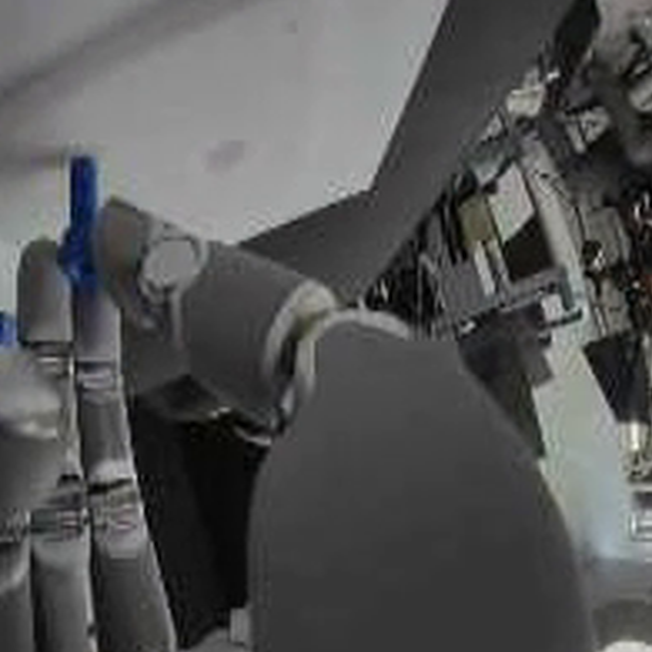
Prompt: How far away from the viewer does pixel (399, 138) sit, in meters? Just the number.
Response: 0.226

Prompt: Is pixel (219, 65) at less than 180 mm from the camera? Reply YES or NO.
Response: YES

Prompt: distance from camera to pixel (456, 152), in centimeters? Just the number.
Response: 27.5

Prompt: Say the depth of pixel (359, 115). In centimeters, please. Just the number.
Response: 18.5

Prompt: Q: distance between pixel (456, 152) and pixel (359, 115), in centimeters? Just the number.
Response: 11.3

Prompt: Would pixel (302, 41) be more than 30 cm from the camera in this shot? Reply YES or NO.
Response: NO

